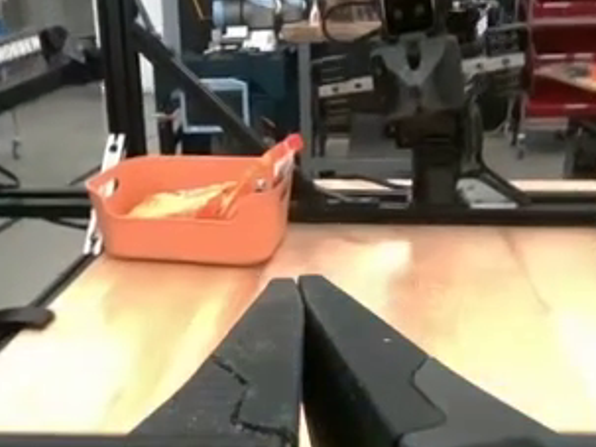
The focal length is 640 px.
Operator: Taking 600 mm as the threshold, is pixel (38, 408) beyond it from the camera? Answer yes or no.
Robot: No
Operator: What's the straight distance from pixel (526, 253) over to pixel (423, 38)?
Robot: 243 mm
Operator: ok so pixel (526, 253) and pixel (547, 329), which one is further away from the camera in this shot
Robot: Pixel (526, 253)
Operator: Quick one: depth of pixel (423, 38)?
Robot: 540 mm
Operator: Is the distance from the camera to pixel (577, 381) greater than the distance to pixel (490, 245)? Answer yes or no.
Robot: No
